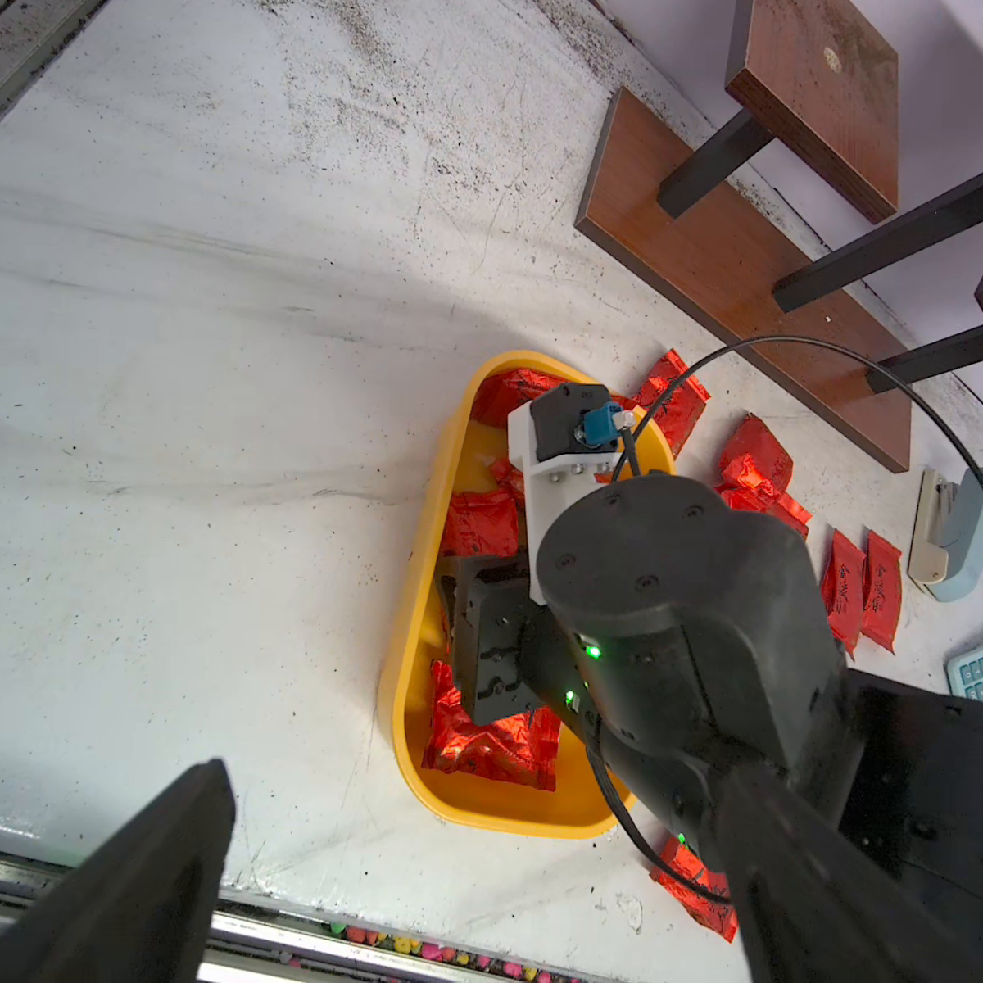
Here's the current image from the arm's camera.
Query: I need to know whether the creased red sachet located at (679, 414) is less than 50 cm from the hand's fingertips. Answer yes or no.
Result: yes
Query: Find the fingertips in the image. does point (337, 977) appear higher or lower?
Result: lower
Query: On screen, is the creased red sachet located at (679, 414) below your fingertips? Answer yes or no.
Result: no
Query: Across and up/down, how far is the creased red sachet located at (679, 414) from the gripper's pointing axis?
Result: right 15.8 cm, down 6.5 cm
